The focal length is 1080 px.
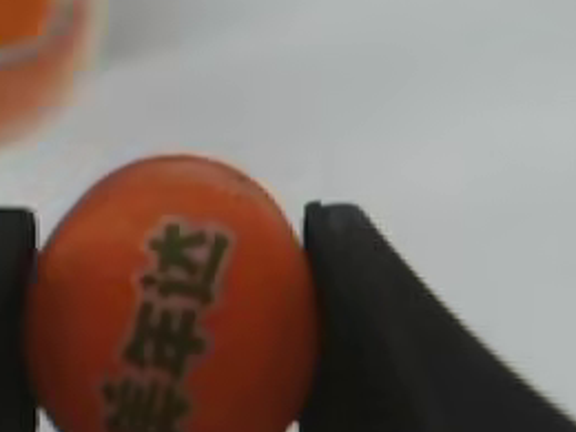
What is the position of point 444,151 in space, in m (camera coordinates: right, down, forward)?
(0.065, -0.027, 0.464)

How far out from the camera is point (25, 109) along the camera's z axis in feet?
0.642

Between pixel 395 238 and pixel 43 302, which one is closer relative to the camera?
pixel 43 302

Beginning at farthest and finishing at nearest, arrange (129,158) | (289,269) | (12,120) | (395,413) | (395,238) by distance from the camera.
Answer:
(395,238)
(129,158)
(12,120)
(289,269)
(395,413)

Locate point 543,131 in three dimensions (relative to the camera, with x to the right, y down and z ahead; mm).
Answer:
(110, -37, 481)

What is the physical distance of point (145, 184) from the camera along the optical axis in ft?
0.336

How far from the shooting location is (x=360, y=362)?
9.3cm

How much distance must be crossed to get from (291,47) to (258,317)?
1.109 feet

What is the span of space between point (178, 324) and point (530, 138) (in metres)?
0.399

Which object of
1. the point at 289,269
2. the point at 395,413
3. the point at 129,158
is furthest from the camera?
the point at 129,158

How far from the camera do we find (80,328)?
0.100 m

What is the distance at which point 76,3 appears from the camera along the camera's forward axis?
192 mm

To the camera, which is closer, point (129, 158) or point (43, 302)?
point (43, 302)

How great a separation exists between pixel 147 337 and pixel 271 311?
0.038 ft

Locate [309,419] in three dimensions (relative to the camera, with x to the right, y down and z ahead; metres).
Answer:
(0.002, 0.020, 0.114)

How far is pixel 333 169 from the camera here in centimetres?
44.5

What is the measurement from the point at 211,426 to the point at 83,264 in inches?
0.73

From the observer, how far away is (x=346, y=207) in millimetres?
121

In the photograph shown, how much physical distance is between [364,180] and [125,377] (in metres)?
0.356

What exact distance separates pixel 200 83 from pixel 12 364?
0.325 metres

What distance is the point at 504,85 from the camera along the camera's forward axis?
47.0 centimetres

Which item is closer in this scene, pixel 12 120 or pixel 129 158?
pixel 12 120

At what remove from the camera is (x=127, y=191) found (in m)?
0.103
